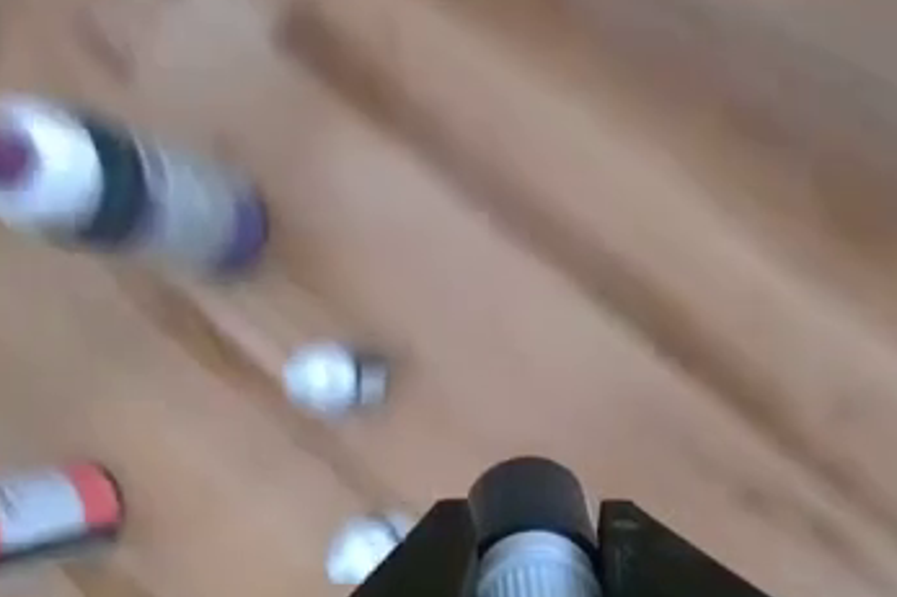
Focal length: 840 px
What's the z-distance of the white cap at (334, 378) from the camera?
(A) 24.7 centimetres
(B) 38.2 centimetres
(A) 24.7 centimetres
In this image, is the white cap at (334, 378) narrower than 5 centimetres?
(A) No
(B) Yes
(B) Yes
